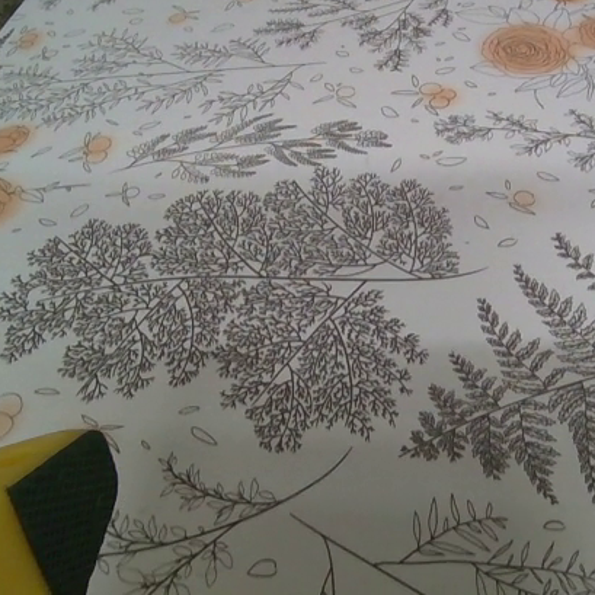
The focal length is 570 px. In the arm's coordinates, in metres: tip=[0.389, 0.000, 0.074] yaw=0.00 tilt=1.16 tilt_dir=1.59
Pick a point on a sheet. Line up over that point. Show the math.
Sheet: at (386, 220)
Going straight down, the gripper lands at: (400, 542)
Error right in the picture ≈ -0.002 m
Error up in the picture ≈ 0.105 m
Picture right, in the arm's axes = (cos(yaw), sin(yaw)) = (cos(0.00), sin(0.00)) = (1.000, 0.000)
Picture up, in the arm's axes = (-sin(yaw), cos(yaw)) = (0.000, 1.000)
Move = error right × picture right + error up × picture up = -0.002 × (1.000, 0.000) + 0.105 × (0.000, 1.000) = (-0.002, 0.105) m
New position = tip + move = (0.389, 0.000) + (-0.002, 0.105) = (0.387, 0.105) m
Distance to move = √((-0.002)² + 0.105²) = 0.105 m
Lined up already (within 0.02 m)? 0.105 ≥ 0.02, so no
